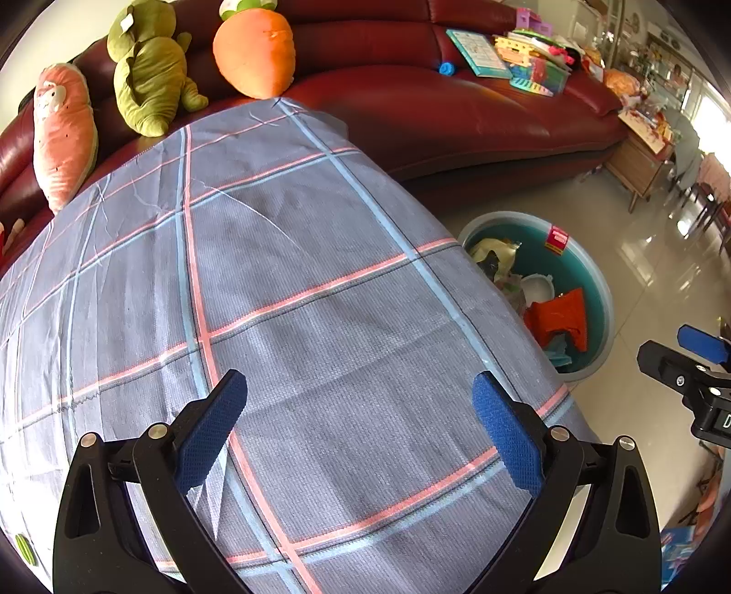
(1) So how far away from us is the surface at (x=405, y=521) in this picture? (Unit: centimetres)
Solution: 11.7 cm
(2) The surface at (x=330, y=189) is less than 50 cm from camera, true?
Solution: yes
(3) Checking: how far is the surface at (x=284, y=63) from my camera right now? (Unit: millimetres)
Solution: 568 mm
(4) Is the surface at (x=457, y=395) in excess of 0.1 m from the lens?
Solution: yes
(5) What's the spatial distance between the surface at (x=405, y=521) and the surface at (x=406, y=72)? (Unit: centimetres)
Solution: 101.6 cm
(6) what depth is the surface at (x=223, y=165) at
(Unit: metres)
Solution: 0.285 m
